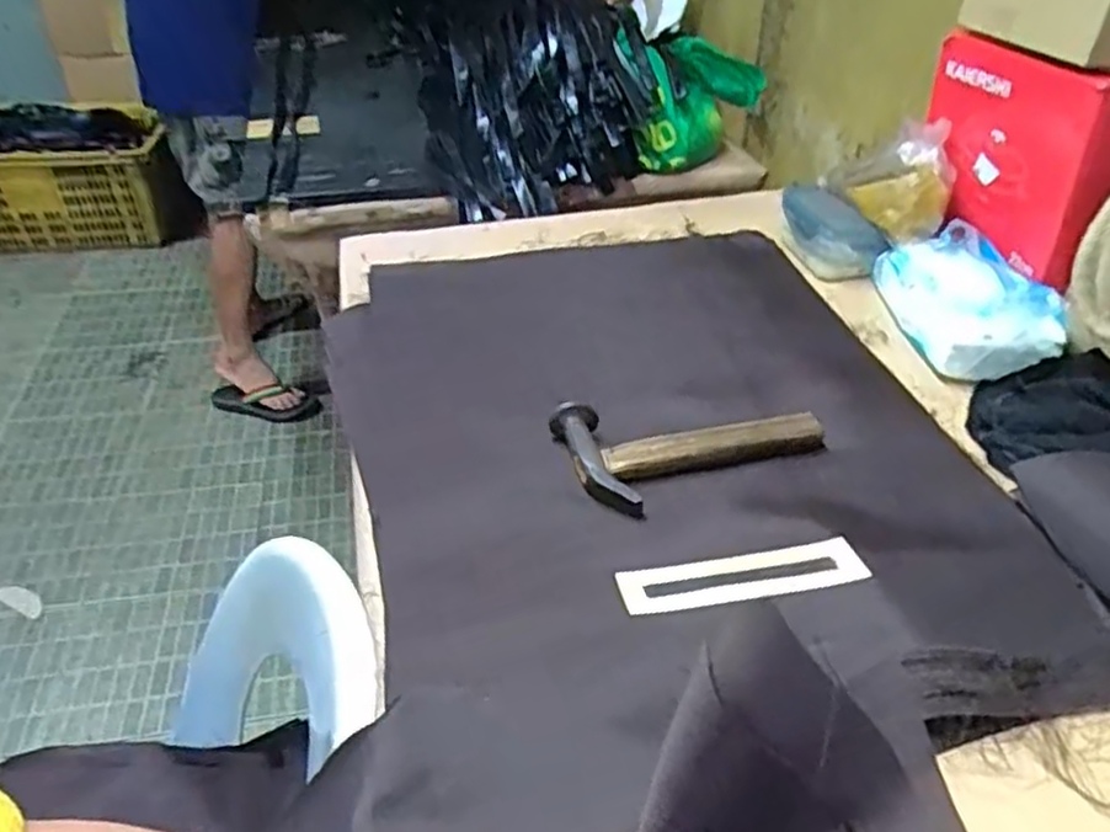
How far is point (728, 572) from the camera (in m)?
0.557
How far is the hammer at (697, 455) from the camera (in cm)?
66.9
